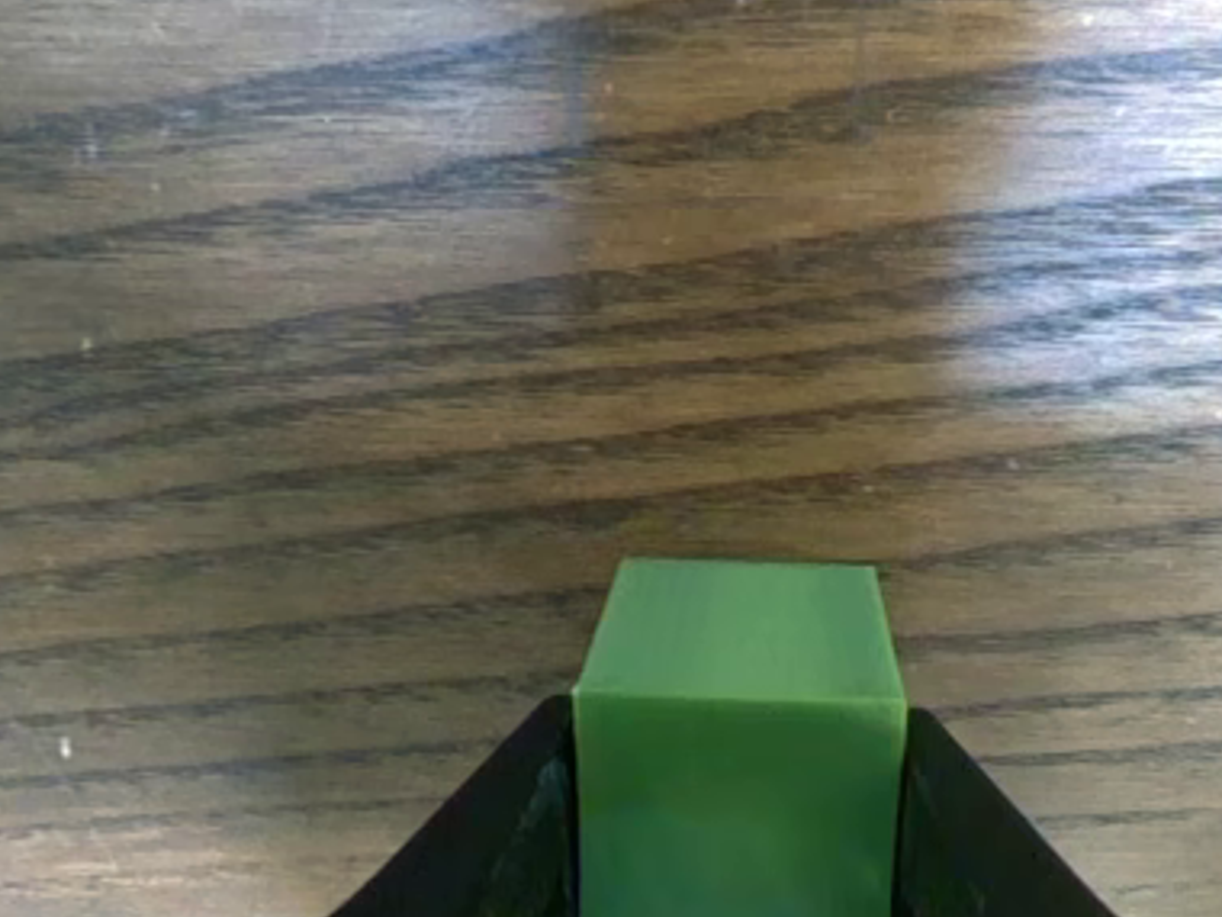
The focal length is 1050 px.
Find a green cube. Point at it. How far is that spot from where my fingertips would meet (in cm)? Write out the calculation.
Where the fingertips would meet: pixel (742, 751), depth ~ 9.8 cm
Green cube: pixel (741, 706), depth ~ 8.2 cm
Ahead = object depth - fingertip depth = 8.2 - 9.8 = -1.6 cm
Right of the fingertips ~ 0.0 cm
Down from the fingertips ~ -0.8 cm
Total distance = sqrt(ahead**2 + right**2 + down**2) = sqrt((-1.6)**2 + 0.0**2 + (-0.8)**2) = 1.8 cm
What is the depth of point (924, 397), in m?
0.102
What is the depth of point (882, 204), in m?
0.097
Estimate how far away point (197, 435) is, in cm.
10.5
